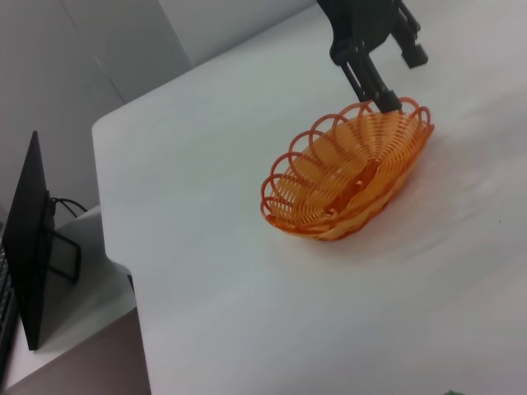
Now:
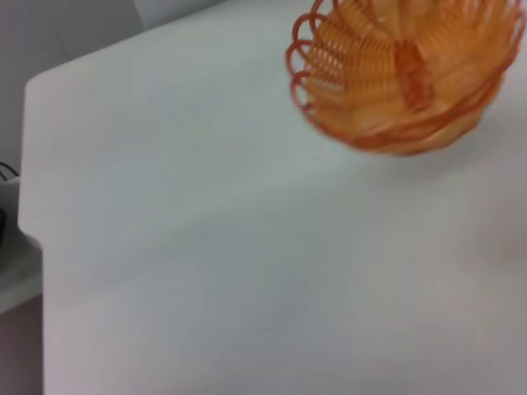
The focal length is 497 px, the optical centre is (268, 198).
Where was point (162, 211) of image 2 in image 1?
[228, 232]
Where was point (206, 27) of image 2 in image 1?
[247, 59]
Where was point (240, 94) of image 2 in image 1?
[286, 118]
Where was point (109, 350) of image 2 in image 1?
[197, 357]
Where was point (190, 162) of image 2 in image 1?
[248, 185]
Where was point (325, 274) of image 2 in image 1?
[383, 277]
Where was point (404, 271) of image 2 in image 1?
[456, 269]
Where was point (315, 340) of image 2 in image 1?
[380, 336]
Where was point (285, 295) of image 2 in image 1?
[348, 298]
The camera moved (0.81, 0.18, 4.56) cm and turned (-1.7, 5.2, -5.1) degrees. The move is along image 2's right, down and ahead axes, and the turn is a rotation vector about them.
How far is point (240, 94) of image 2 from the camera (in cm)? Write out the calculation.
Match in image 1: (286, 118)
Lens distortion: small
Corrected for the turn = (286, 118) rotated by (1.7, -5.2, 5.1) degrees = (249, 103)
Disparity in x = 249 - 240 = 9 px, too small to triangulate
Estimated depth ≈ 58.3 cm
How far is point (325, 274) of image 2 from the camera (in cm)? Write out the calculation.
Match in image 1: (383, 277)
Lens distortion: small
Corrected for the turn = (383, 277) rotated by (1.7, -5.2, 5.1) degrees = (329, 269)
Disparity in y = 269 - 274 = -5 px, too small to triangulate
Estimated depth ≈ 36.9 cm
